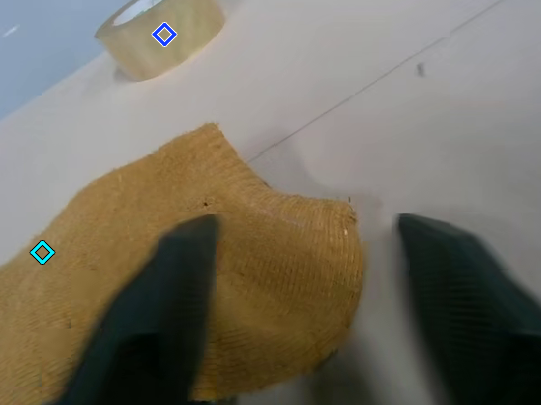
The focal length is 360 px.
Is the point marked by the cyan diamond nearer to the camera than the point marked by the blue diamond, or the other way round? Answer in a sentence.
The point marked by the cyan diamond is nearer.
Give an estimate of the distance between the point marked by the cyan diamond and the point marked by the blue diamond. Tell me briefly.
233mm
